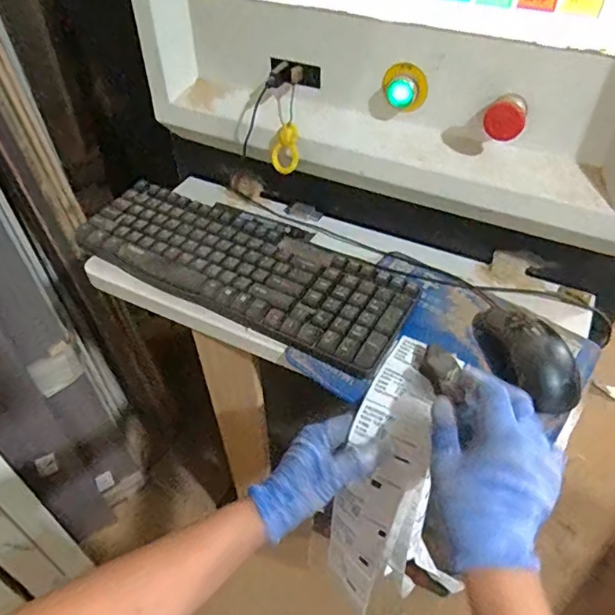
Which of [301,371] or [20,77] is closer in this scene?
[301,371]

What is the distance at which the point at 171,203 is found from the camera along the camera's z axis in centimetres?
62.5

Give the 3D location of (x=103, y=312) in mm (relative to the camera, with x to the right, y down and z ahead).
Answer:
(-621, 14, 1571)

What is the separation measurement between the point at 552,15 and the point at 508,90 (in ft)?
0.21

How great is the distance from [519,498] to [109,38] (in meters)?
1.47

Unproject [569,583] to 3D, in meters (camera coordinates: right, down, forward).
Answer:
(0.667, 0.703, 1.317)

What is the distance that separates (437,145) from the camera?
498 mm

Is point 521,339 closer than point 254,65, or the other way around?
point 521,339

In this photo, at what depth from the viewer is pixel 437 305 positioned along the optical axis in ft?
1.77

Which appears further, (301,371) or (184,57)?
(184,57)

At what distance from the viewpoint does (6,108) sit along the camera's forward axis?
113.3 centimetres

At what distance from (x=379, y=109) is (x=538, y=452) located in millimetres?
342

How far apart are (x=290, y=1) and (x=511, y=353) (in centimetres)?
38.9

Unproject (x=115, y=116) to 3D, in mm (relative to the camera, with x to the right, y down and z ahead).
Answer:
(-566, -562, 1521)

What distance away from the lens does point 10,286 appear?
111.3 cm

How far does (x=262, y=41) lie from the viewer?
1.728 feet

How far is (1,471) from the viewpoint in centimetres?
113.4

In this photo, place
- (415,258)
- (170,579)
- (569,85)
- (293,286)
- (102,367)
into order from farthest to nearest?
(102,367) > (415,258) > (293,286) > (569,85) > (170,579)

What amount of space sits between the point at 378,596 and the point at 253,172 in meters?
1.11

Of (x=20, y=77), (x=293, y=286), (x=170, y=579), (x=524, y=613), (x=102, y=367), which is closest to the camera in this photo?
(x=524, y=613)

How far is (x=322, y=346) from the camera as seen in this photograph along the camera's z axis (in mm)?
473

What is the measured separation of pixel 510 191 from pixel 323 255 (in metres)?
0.20

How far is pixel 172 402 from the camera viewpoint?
5.636 feet
